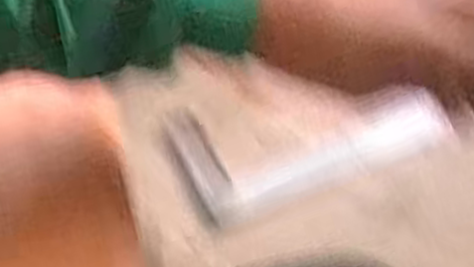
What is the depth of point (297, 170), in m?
0.611
